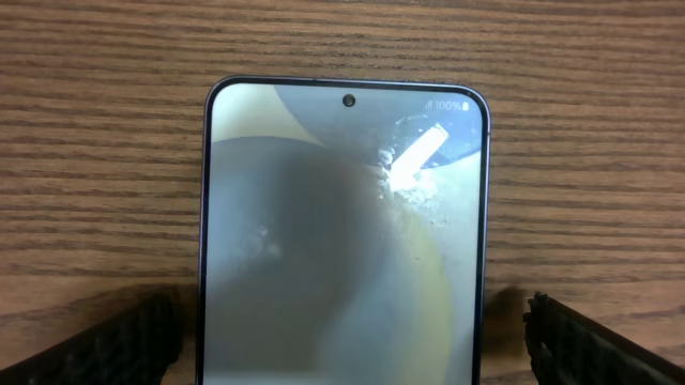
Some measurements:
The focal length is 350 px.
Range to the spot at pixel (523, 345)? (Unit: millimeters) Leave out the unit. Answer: 101
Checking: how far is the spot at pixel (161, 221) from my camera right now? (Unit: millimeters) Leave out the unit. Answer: 97
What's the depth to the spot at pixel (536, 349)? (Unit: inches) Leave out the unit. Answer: 3.6
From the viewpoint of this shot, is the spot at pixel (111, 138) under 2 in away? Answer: No
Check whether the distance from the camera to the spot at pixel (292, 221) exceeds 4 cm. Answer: Yes
